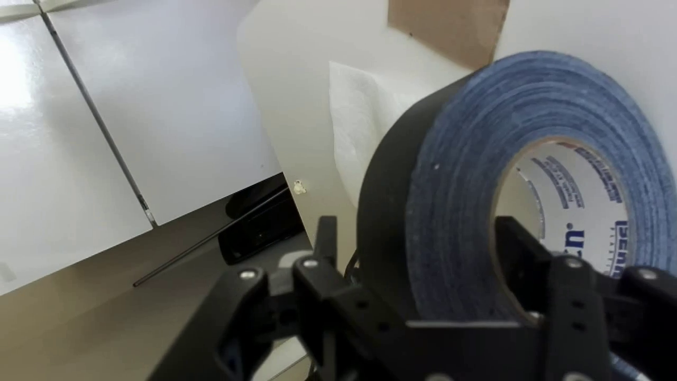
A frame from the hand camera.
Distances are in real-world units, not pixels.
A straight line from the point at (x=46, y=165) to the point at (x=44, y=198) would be 88 millimetres long.
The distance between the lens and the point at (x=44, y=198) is 1060 millimetres.
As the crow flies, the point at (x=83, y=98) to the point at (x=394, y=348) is 1274 millimetres.
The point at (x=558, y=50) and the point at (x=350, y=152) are 279 millimetres apart.
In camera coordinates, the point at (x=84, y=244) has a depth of 1124 millimetres.
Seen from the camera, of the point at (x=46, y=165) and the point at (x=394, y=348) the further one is the point at (x=46, y=165).
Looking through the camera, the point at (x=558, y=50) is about 214 millimetres away.
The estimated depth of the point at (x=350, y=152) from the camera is 470 millimetres.
